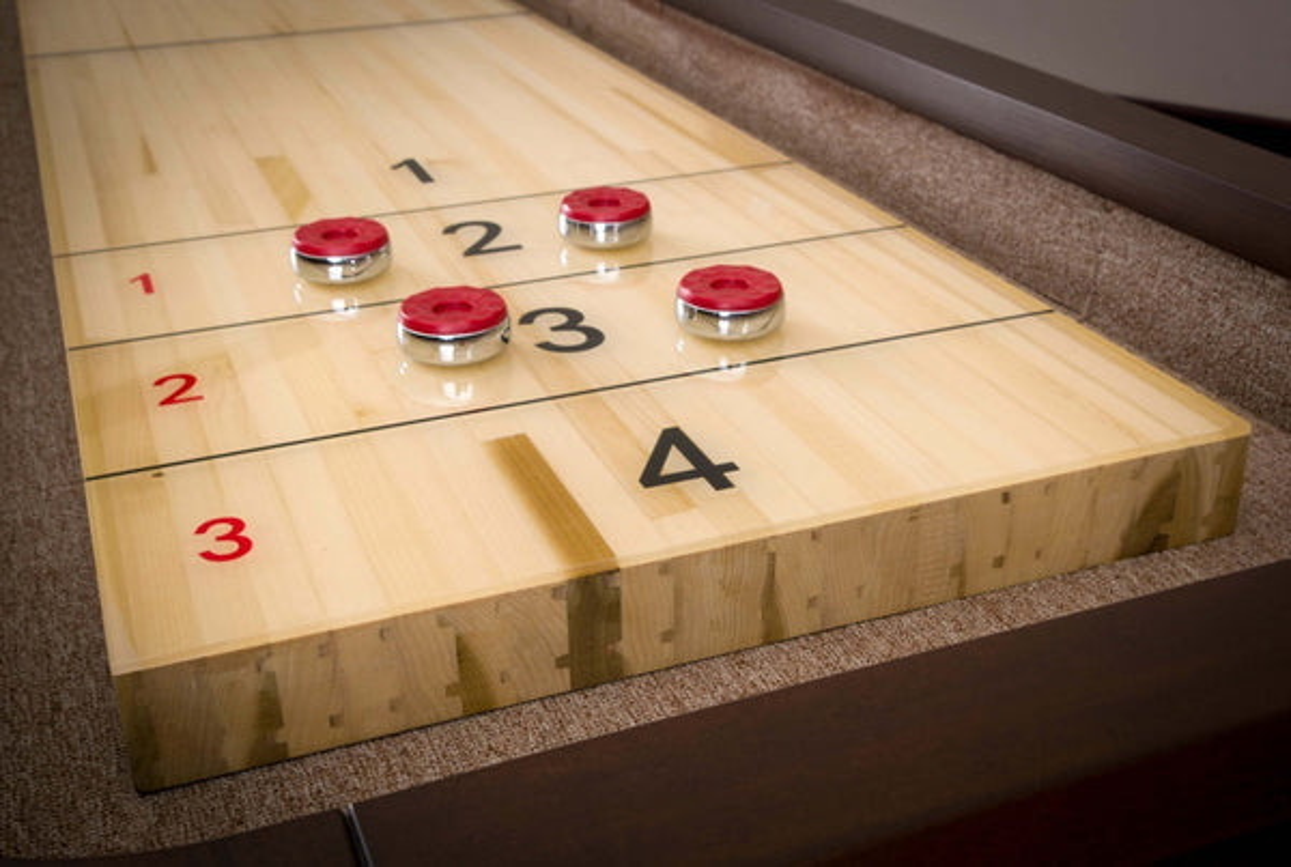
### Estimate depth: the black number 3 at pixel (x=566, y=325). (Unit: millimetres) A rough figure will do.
1106

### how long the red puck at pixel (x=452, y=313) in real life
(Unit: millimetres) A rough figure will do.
55

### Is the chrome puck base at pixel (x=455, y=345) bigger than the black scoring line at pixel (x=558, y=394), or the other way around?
black scoring line

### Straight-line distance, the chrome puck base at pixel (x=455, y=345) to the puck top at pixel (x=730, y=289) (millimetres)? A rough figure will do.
151

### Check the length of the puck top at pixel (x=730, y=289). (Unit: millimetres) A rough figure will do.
55

